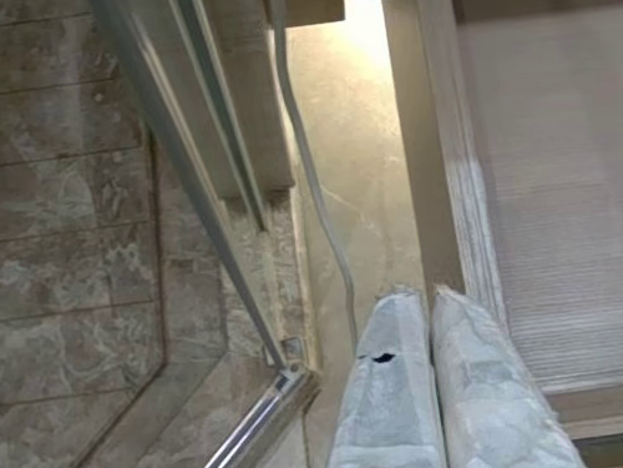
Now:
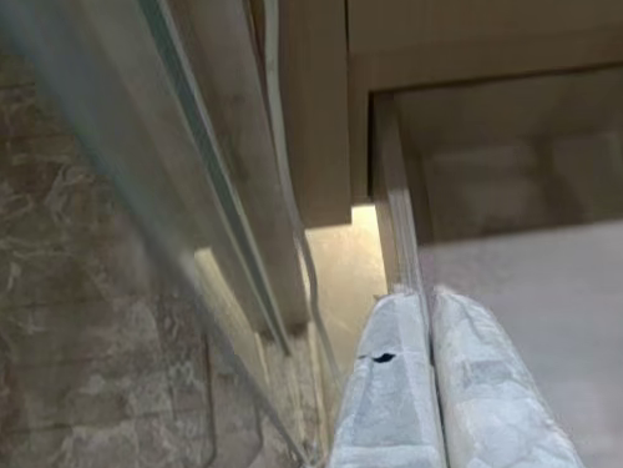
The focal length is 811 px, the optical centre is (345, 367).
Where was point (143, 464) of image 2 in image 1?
[71, 375]
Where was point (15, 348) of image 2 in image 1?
out of view
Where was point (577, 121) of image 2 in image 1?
out of view
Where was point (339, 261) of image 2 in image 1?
[332, 121]
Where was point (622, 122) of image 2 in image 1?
out of view
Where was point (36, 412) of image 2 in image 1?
out of view
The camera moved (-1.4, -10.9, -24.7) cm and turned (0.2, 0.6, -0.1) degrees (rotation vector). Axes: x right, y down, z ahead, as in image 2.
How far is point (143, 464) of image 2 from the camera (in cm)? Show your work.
Match in image 1: (71, 375)
Lens distortion: small
Corrected for the turn = (71, 375) rotated by (-0.2, -0.6, 0.1) degrees = (61, 377)
Parallax in y = 377 − 464 = -87 px
Pixels from centre = 377 − 367 = 10 px
Depth = (focal length × move down − pixels from centre × move ahead) ÷ parallax = (811 × (-10.9) − 10 × (-24.7)) ÷ (-87) = (-8839.9 − (-247)) ÷ (-87) = -8592.9 ÷ (-87) = 98.8 cm
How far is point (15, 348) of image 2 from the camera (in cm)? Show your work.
Match in image 1: out of view, so can't triangulate
Depth by eye ≈ 102.5 cm
